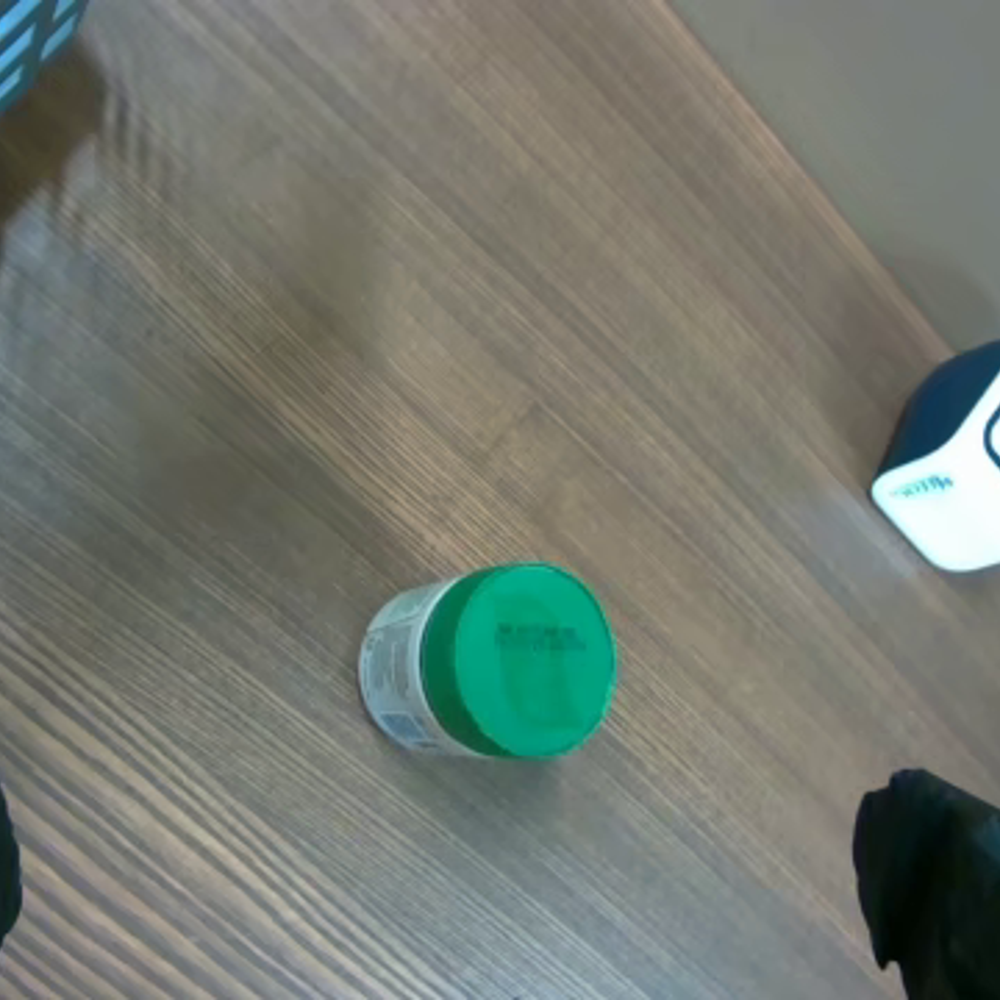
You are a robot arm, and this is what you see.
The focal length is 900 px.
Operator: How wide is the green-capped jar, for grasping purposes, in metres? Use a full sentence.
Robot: In reality, the green-capped jar is 0.060 metres wide.
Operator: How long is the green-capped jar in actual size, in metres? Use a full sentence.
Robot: Lengthwise, the green-capped jar comes in at around 0.097 metres.
